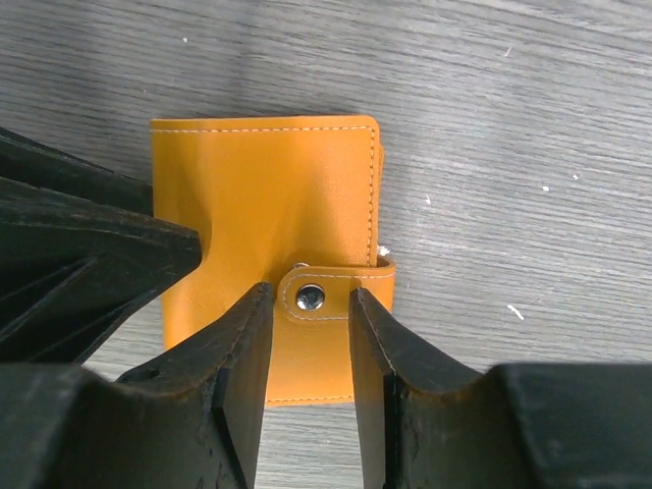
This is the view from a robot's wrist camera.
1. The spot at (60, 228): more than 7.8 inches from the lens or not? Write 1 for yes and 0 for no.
0
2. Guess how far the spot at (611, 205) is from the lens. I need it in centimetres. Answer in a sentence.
The spot at (611, 205) appears at a camera distance of 17 centimetres.
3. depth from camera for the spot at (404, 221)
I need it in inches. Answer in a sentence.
From where the picture was taken, the spot at (404, 221) is about 6 inches away.
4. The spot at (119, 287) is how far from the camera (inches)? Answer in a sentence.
The range from the camera to the spot at (119, 287) is 5 inches.
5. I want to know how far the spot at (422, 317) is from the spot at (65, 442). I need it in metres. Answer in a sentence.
The estimated distance from the spot at (65, 442) to the spot at (422, 317) is 0.16 metres.
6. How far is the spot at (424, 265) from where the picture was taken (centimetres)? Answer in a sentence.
Along the camera's viewing axis, the spot at (424, 265) is 17 centimetres out.
